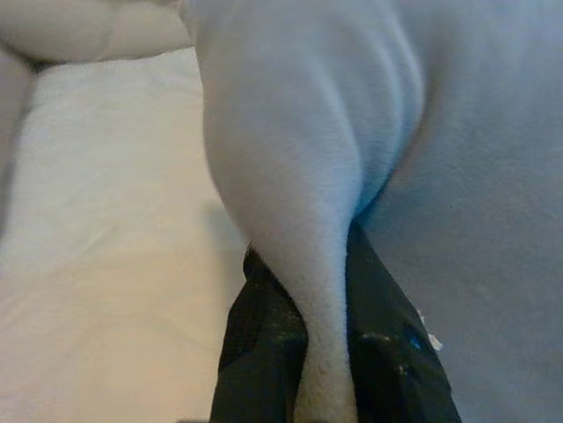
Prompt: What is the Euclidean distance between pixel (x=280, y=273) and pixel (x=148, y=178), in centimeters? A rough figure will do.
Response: Around 48 cm.

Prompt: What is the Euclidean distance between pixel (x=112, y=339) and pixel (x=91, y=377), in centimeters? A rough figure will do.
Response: Around 3 cm.

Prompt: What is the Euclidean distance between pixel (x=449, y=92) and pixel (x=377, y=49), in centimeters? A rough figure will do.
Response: Around 2 cm.

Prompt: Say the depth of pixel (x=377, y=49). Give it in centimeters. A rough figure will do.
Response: Approximately 9 cm.

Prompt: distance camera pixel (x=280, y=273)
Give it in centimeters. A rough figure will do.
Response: I'd say 6 cm.

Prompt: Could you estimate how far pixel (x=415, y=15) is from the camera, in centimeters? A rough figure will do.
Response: Pixel (x=415, y=15) sits about 9 cm away.

